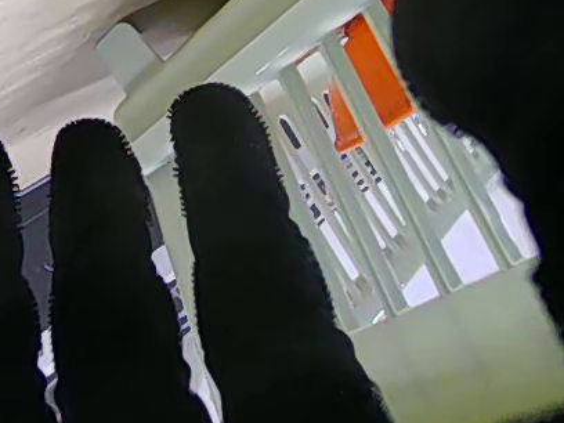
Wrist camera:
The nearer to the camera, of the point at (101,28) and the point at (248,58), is the point at (248,58).
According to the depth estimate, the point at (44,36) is 27.8 cm from the camera.
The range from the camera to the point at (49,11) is 25.7 cm.
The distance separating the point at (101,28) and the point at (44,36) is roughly 4.4 cm.
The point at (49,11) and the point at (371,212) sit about 13.1 cm from each other.
